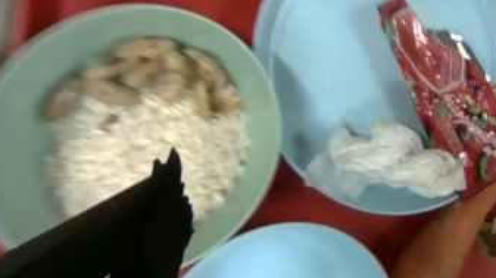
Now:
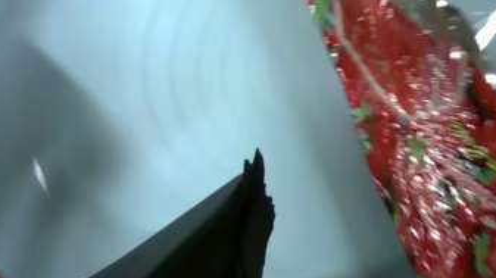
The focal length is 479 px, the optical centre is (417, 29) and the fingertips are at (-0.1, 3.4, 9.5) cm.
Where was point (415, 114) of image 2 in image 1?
[441, 89]
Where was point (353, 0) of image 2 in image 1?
[405, 32]
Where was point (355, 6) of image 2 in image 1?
[406, 34]
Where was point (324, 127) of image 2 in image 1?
[396, 97]
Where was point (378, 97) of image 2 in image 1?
[422, 81]
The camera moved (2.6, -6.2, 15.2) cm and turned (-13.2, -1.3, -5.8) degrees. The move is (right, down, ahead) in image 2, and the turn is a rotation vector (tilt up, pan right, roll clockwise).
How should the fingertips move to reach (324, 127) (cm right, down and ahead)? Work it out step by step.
Match in image 1: (396, 97)
Lens distortion: small
With the camera's turn undone = (396, 97) rotated by (13.2, 1.3, 5.8) degrees = (406, -16)
Shift in y = -16 - 127 = -143 px
Pixels from centre = -16 - 29 = -45 px
Depth = (focal length * move down - pixels from centre * move ahead) / shift = (479 * (-6.2) - (-45) * 15.2) / (-143) = (-2969.8 - (-684)) / (-143) = -2285.8 / (-143) = 16.0 cm
Right of the camera = (x - centre x) * depth / focal length = (324 - 417) * 16.0 / 479 = -3.1 cm
Down from the camera = (y - centre y) * depth / focal length = (127 - 29) * 16.0 / 479 = 3.3 cm
From the fingertips = (right, down, depth) - fingertips = (-3.1, 3.3, 16.0) - (-0.1, 3.4, 9.5) = (-3.0, -0.1, 6.5) cm
Between the fingers? no
